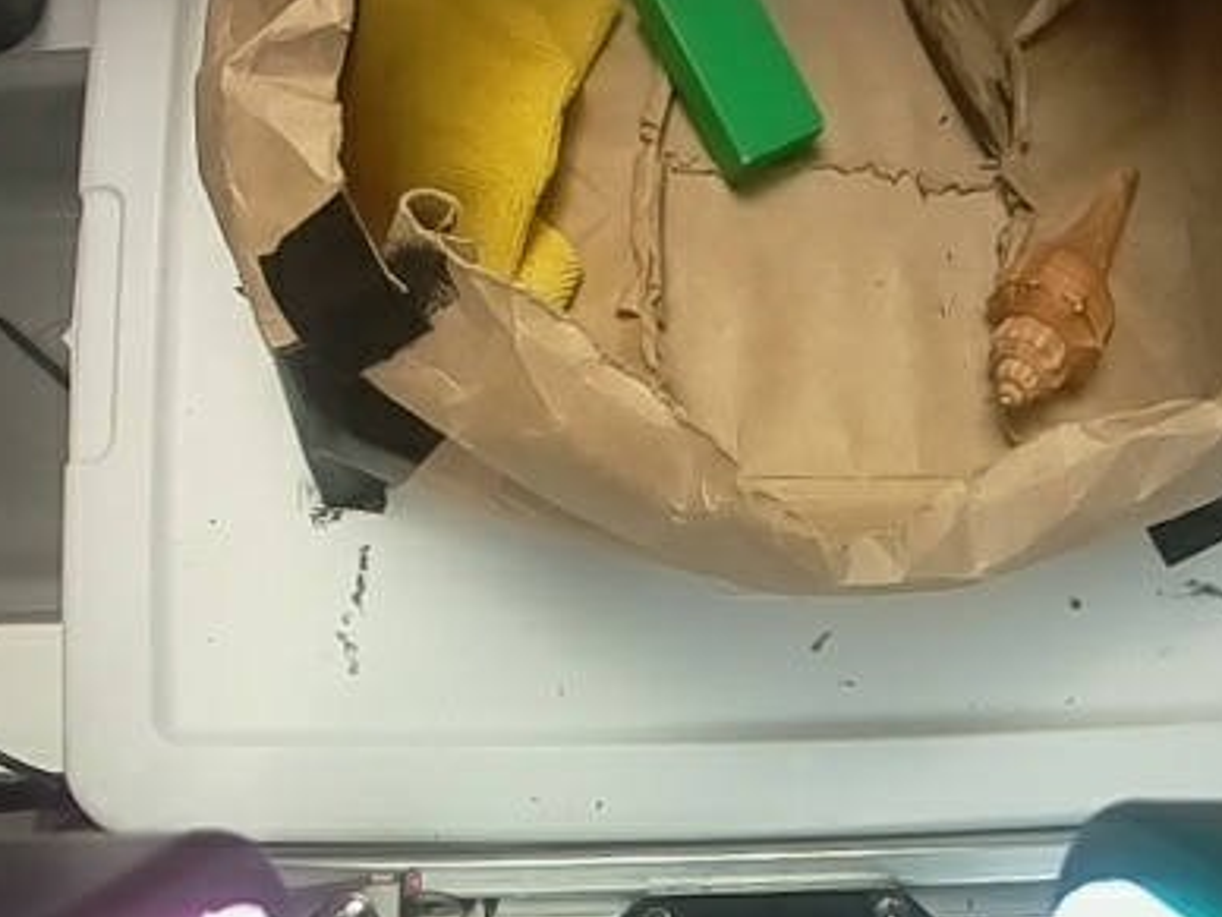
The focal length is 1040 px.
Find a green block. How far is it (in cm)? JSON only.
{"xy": [725, 55], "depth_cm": 27.8}
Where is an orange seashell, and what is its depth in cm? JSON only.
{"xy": [1066, 307], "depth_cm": 26.6}
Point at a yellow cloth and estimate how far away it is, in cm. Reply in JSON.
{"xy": [464, 42], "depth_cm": 26.7}
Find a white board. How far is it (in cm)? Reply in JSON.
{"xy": [628, 682], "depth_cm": 28.2}
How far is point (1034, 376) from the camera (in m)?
0.270
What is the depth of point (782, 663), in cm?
28.1
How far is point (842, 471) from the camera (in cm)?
28.5
